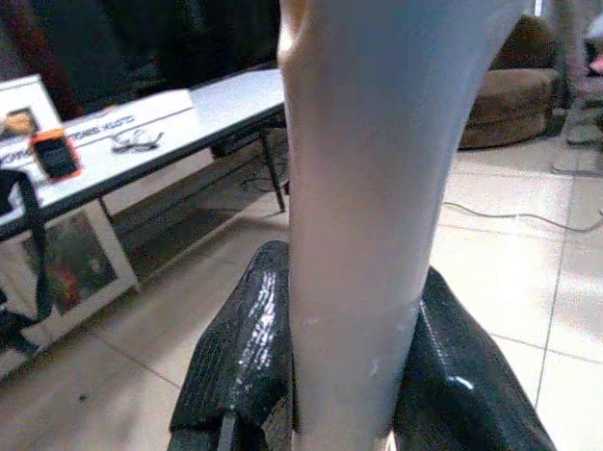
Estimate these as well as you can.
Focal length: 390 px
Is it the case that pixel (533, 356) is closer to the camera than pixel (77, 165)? no
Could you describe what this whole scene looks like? A large, smooth, pale object fills the middle of the view, with dark, shiny gripper fingers on either side of it near the bottom. Behind it is a room with a light tiled floor, a long white table on the left and a brown upholstered seat at the upper right. A thin cable runs across the floor on the right.
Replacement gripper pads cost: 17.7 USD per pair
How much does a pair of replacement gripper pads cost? 17.7 USD
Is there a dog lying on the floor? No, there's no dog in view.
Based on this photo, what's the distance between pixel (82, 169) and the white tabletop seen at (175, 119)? 303 mm
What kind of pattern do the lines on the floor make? A grid of large tiles
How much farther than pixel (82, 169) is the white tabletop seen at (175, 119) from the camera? 241 mm
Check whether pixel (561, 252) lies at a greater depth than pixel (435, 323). yes
